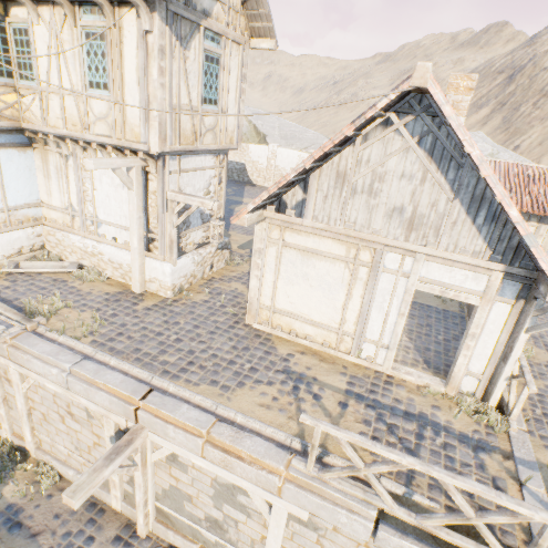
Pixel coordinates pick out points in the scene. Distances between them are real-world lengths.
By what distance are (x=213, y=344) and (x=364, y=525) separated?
4.73m

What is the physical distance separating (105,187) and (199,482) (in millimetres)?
7969

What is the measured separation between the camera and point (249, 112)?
34947 mm

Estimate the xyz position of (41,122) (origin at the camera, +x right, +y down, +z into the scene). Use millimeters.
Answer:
(-6174, -4030, 9446)

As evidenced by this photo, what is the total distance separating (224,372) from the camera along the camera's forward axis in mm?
7570

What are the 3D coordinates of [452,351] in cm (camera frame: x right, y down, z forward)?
(472, 205, 935)

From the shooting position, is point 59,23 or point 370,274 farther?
point 59,23

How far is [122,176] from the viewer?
8605 millimetres

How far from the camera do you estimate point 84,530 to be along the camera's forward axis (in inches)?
295

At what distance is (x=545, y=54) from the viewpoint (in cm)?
5425

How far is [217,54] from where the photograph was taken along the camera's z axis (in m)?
9.39

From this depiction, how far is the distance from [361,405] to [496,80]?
244 feet

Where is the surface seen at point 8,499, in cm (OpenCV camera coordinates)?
(-585, 498, 788)

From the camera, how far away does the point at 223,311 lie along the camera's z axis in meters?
9.85

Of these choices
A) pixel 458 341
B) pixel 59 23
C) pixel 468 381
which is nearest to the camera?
pixel 468 381

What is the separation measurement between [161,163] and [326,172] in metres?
4.38

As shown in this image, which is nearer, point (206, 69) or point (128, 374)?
point (128, 374)

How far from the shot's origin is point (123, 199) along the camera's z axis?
9955 mm

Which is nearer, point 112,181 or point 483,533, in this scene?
point 483,533

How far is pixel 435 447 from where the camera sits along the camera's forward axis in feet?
20.9

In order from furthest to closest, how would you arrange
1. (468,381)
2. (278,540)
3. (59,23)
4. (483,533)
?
1. (59,23)
2. (468,381)
3. (278,540)
4. (483,533)

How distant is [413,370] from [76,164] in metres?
10.6

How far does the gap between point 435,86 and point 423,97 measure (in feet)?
2.86
